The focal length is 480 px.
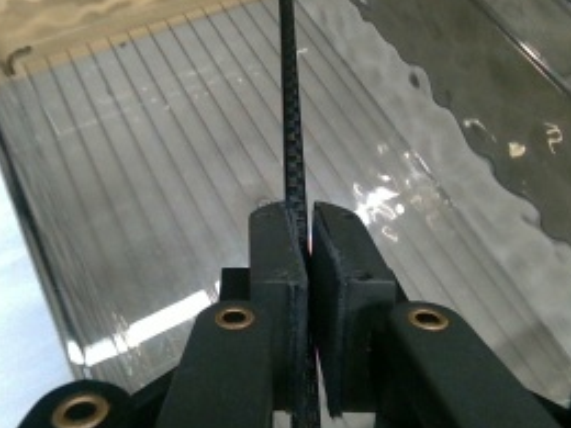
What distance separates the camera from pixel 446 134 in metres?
0.223

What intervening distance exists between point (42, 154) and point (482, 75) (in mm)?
194

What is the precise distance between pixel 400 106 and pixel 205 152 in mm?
95

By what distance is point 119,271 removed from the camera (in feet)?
0.616

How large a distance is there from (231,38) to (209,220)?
104 mm

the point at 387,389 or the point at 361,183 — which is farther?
the point at 361,183

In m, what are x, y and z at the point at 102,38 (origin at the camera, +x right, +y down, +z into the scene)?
(-0.094, -0.090, 0.238)

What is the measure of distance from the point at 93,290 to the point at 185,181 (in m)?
0.060

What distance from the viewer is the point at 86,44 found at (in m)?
0.236

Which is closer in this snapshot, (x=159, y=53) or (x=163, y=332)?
(x=163, y=332)

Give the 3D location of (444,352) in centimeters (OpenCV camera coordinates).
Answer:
(2.1, 1.8, 6.4)

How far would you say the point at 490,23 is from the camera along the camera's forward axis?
0.192m

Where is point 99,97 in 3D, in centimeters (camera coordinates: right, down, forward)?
(-8.9, -5.6, 22.3)

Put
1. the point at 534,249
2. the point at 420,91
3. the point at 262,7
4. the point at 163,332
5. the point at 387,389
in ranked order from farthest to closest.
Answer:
the point at 262,7 > the point at 420,91 > the point at 534,249 > the point at 163,332 > the point at 387,389

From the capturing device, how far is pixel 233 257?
19.4 centimetres

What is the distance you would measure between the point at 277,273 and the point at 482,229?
155 mm

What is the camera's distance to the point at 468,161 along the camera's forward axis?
0.718ft

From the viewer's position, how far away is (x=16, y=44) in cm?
22.4

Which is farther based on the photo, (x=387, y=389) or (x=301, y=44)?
(x=301, y=44)

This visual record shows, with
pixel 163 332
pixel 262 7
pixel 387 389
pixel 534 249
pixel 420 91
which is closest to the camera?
pixel 387 389

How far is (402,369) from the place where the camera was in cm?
6.6

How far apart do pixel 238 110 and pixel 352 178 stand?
0.206ft

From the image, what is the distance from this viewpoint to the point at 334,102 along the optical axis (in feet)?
0.761
